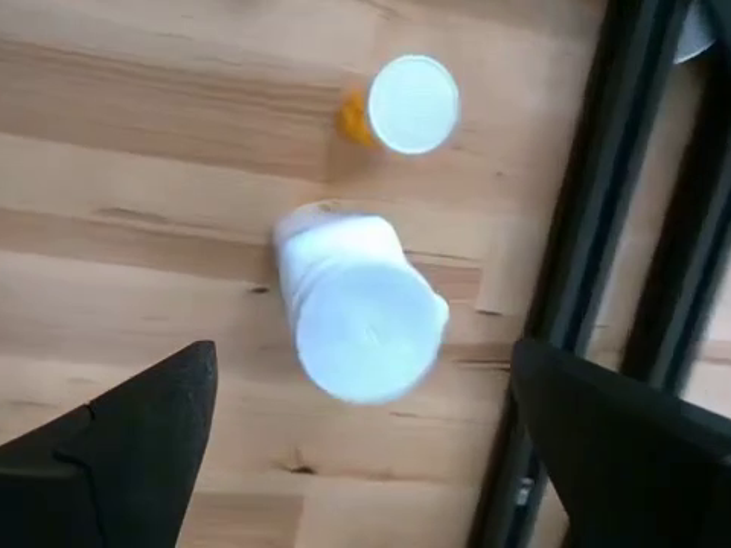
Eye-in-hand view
Query: With y measured downward from the top of the image, whose center has the lower y number, the white cap at pixel (404, 107) or the small white round bottle at pixel (360, 311)?
Result: the white cap
Query: Which has less clearance from the photo's top edge, the white cap at pixel (404, 107) or the small white round bottle at pixel (360, 311)?
Result: the white cap
